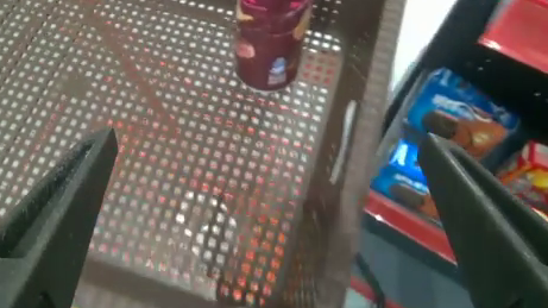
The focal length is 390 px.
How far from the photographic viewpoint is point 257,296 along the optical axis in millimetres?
306

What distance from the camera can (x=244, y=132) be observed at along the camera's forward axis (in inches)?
14.43

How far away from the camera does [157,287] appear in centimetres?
30.4

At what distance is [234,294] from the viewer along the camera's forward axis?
30.8cm

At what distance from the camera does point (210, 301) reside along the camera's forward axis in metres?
0.306

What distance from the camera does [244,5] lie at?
28.9cm

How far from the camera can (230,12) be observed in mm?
423

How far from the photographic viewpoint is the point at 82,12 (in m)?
0.417

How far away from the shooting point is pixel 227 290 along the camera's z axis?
12.11 inches
